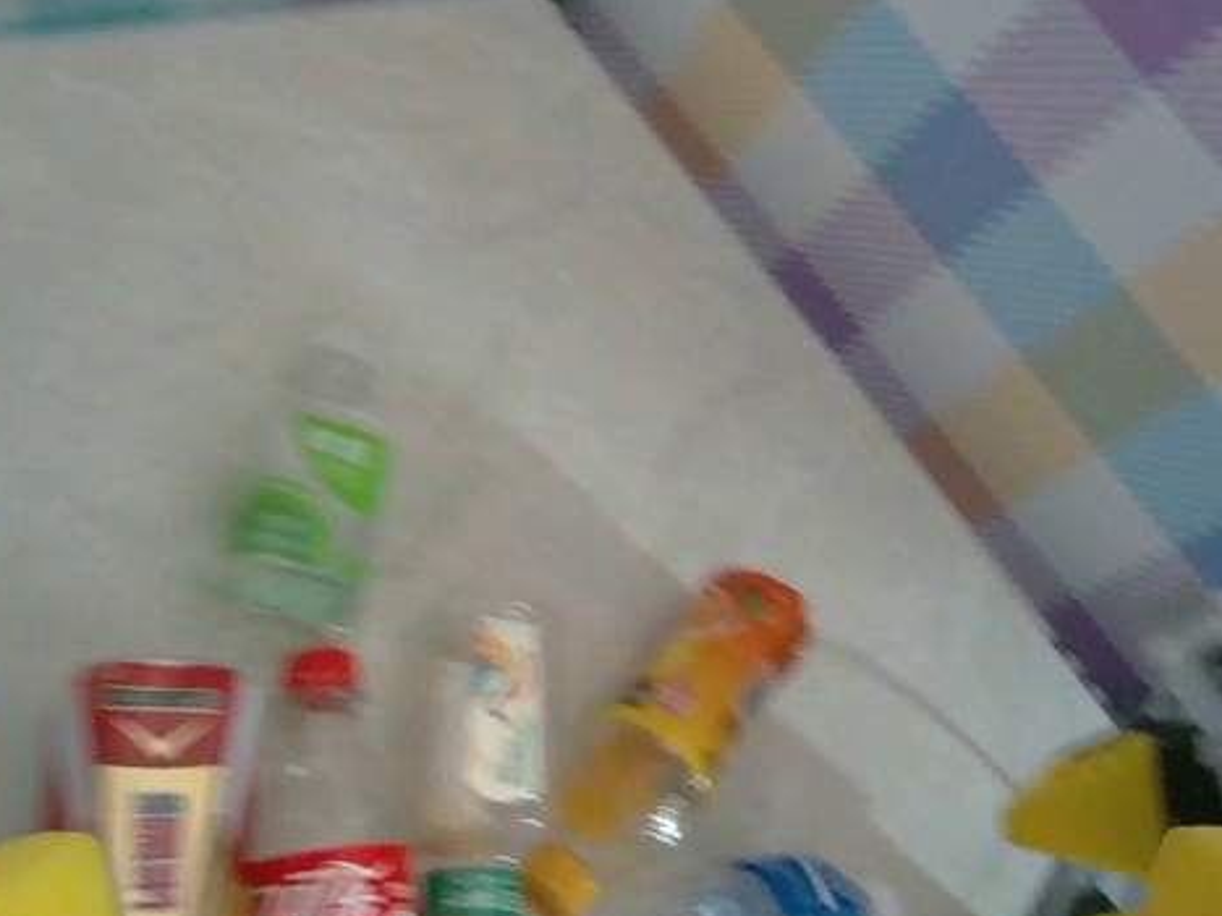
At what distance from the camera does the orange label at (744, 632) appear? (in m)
0.504
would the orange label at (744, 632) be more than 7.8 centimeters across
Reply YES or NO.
NO
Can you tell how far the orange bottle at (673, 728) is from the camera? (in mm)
457
